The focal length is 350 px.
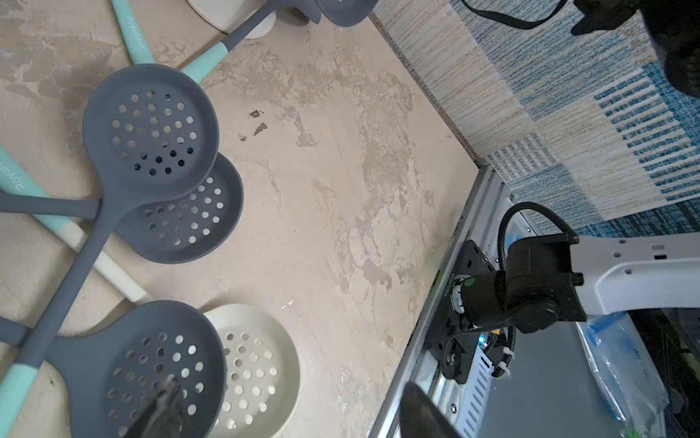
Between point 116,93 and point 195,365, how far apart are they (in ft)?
0.68

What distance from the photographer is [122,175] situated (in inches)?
10.36

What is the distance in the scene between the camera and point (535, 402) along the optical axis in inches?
22.10

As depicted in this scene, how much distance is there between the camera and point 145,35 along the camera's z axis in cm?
32.7

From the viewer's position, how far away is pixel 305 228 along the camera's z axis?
39.3 centimetres

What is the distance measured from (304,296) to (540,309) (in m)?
0.26

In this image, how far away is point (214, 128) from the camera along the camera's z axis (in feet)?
0.95

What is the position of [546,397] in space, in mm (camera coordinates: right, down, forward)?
(279, 241, 586)

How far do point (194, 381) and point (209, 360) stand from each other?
0.053ft

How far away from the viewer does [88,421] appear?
0.21 meters

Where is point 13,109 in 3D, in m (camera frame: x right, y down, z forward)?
(-0.262, -0.079, 0.234)

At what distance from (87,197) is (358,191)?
12.08 inches

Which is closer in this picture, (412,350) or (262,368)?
(262,368)

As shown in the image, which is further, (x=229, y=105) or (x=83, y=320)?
(x=229, y=105)

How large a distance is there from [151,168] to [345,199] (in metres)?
0.23

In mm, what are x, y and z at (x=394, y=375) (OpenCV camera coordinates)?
(45, 161, 417)

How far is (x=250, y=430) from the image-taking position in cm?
27.2

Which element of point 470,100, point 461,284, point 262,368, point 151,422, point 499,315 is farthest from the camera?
point 470,100

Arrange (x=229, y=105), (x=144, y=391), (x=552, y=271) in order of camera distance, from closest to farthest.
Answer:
(x=144, y=391) < (x=229, y=105) < (x=552, y=271)

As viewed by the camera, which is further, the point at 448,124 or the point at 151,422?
the point at 448,124

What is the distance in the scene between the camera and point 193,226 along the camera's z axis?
28.6 cm

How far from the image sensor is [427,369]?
450 millimetres

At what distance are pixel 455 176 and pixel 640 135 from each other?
0.870ft
